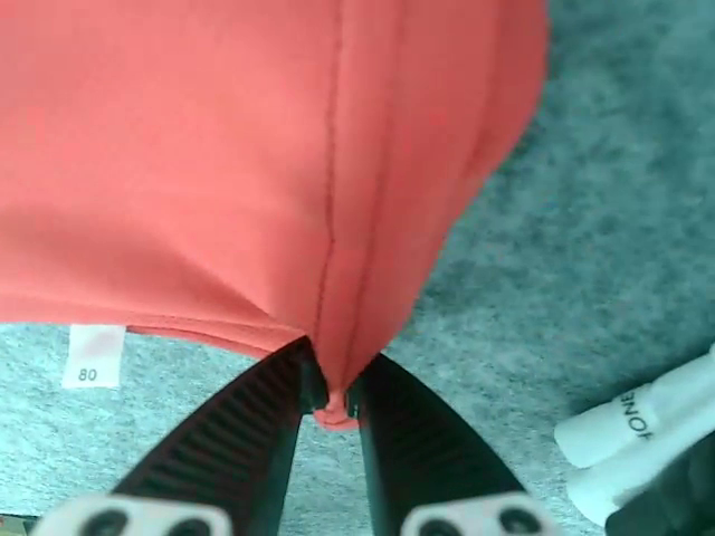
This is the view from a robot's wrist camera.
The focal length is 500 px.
The range from the camera to the spot at <617, 35> is 7.4 centimeters.
Seen from the camera, the white size label at <93, 355> lies at a depth of 15.6 centimeters.
The red shirt at <225, 146> lies at roughly 8.8 centimeters from the camera.
The distance from the camera to the spot at <492, 162> is 8.7 centimeters.
Checking the spot at <16, 390> against the spot at <327, 126>, the one with less depth is the spot at <327, 126>.
In camera coordinates, the spot at <106, 507> has a depth of 7.1 centimeters.
The camera is separated from the spot at <295, 86> by 7.7 centimeters.
